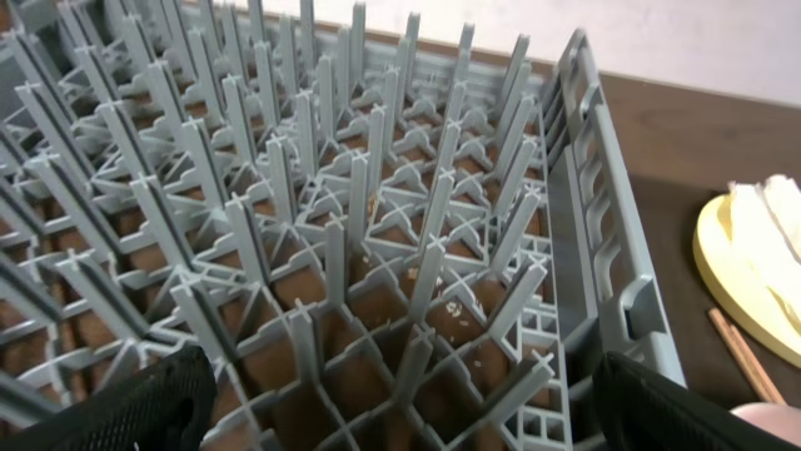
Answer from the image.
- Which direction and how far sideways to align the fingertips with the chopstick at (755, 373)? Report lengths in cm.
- 24.2 centimeters to the right
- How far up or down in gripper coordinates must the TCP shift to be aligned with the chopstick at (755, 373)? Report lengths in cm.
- 14.1 centimeters down
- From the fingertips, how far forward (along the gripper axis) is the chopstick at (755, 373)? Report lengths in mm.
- approximately 134 millimeters
